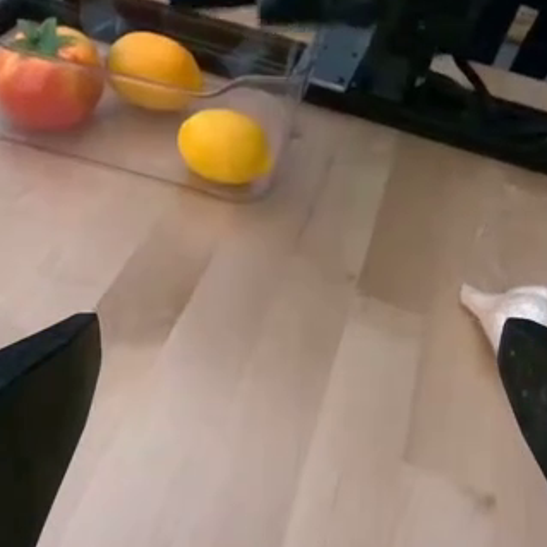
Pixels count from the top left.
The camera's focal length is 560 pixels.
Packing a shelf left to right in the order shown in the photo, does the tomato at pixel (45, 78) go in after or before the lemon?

before

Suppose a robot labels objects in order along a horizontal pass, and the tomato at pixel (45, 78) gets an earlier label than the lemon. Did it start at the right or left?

left

